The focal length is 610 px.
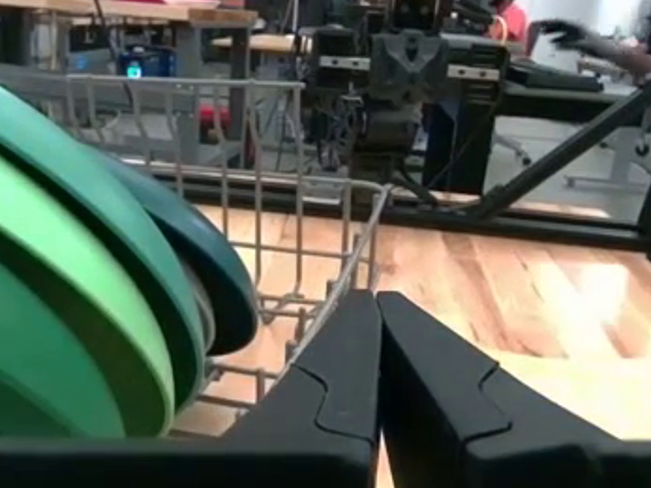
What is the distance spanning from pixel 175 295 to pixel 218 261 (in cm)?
7.0

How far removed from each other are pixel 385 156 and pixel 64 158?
1.970ft

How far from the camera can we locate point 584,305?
0.584 meters

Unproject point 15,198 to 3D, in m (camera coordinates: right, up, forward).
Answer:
(-0.079, 0.012, 0.153)

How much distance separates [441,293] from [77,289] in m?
0.459

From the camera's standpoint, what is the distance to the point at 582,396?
409 mm

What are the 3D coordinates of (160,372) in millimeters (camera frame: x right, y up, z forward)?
(-51, -39, 187)

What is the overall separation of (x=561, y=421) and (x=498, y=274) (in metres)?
0.592

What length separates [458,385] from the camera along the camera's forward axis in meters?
0.070

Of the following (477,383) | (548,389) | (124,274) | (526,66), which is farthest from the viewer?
(526,66)

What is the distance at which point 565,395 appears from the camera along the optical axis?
0.414 meters

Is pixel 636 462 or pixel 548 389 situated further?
pixel 548 389

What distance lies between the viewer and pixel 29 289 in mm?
156

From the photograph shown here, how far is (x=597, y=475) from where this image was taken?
3.7 cm

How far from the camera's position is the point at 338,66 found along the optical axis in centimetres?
58.6

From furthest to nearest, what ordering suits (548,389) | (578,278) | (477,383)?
(578,278)
(548,389)
(477,383)

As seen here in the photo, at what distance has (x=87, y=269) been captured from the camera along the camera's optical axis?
6.48 inches

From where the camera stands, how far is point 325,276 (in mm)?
596

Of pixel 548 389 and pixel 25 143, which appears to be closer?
pixel 25 143

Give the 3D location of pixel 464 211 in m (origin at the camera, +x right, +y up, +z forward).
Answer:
(0.179, 0.043, 0.786)

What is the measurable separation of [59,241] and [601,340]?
0.482m

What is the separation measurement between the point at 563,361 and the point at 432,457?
1.430 ft
